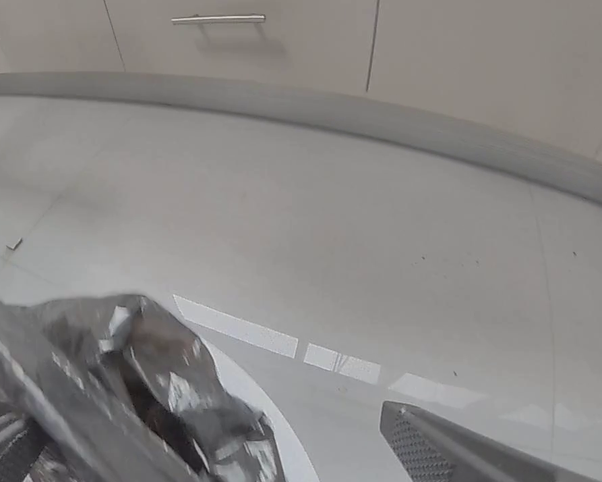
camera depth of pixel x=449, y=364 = 402 millimetres
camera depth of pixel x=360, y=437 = 346 millimetres
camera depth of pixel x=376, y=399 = 372 millimetres
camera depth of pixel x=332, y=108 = 615 millimetres
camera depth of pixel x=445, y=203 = 558 millimetres
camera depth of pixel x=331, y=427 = 350 millimetres
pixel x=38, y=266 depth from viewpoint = 429 millimetres
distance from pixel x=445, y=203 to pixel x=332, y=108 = 250 millimetres
